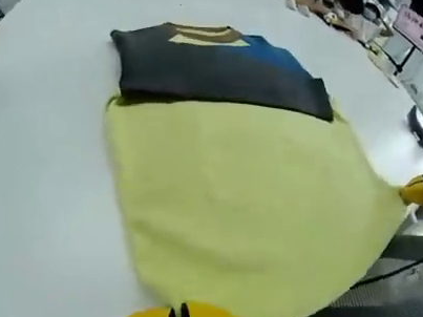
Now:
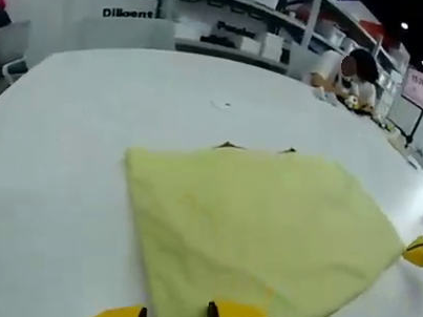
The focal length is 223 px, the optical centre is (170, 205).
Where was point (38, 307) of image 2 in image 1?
[38, 104]
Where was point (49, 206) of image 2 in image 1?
[46, 64]
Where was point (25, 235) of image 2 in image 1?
[31, 79]
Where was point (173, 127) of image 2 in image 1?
[132, 17]
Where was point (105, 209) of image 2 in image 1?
[82, 57]
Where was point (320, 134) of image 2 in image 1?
[272, 25]
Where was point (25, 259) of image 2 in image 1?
[31, 88]
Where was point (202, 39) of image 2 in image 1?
out of view
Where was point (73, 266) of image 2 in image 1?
[62, 82]
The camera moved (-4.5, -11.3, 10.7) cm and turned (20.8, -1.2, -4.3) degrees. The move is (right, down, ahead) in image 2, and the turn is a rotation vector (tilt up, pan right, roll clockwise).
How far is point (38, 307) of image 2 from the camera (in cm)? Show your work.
Same point in image 1: (38, 104)
Lens distortion: too large to triangulate
Estimated depth ≈ 12.1 cm
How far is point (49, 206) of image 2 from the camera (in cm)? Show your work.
Same point in image 1: (46, 64)
Lens distortion: too large to triangulate
Estimated depth ≈ 17.7 cm
